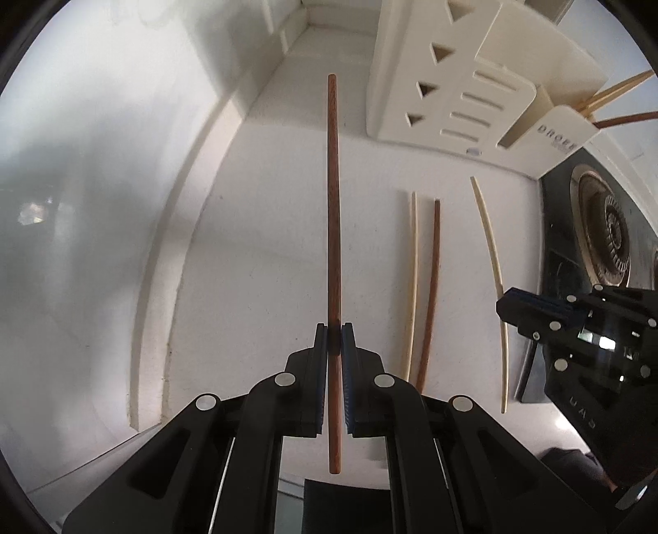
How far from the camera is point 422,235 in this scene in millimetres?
198

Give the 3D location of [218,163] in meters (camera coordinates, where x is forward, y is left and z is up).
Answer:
(0.205, 0.105, 0.102)

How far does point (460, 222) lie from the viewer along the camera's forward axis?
199 mm

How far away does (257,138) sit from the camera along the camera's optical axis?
0.683ft

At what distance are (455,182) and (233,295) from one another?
0.22m

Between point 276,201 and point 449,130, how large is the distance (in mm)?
156

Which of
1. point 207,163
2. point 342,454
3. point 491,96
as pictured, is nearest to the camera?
point 491,96

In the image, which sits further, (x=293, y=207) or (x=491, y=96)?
(x=293, y=207)

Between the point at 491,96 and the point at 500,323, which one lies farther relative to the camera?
the point at 500,323

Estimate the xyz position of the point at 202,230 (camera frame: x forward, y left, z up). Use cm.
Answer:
(19.7, 11.1, 3.6)

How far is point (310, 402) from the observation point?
0.07m

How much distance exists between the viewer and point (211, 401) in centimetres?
6.4

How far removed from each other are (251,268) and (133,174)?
0.12 m

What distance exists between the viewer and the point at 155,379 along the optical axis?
181 mm

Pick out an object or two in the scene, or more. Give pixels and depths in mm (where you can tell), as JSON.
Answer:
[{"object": "dark brown chopstick", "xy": [332, 197]}, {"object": "cream utensil holder", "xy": [460, 90], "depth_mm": 123}]

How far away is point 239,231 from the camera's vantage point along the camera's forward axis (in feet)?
0.65

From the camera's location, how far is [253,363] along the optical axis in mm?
185

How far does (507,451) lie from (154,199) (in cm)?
25.0
